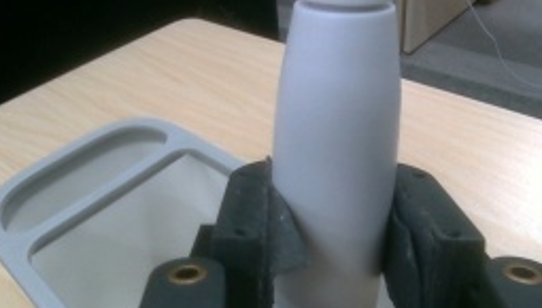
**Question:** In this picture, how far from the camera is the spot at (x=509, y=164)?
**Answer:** Around 30.3 cm

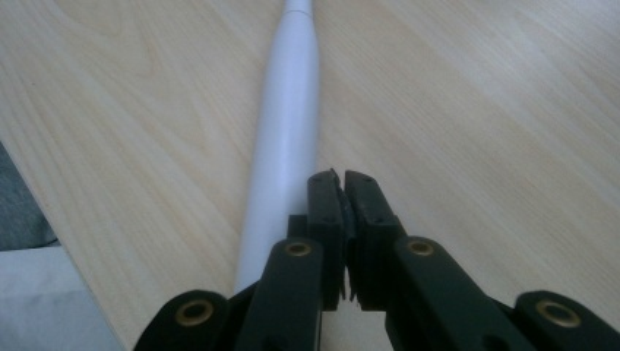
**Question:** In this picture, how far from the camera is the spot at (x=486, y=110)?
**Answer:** Around 16.2 cm

